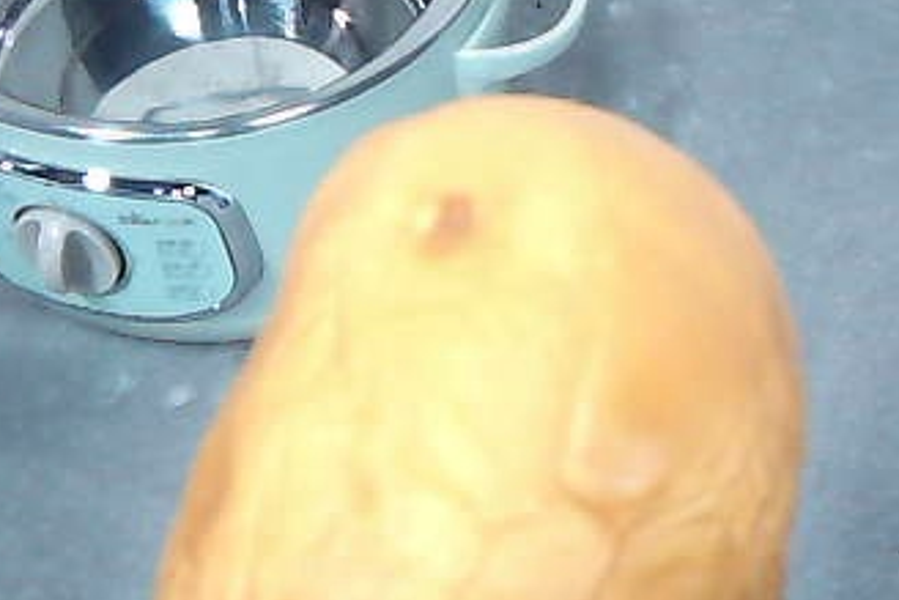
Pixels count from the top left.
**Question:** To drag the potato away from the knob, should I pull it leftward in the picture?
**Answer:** no

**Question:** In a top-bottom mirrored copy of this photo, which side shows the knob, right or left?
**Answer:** left

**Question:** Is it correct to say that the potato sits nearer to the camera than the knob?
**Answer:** yes

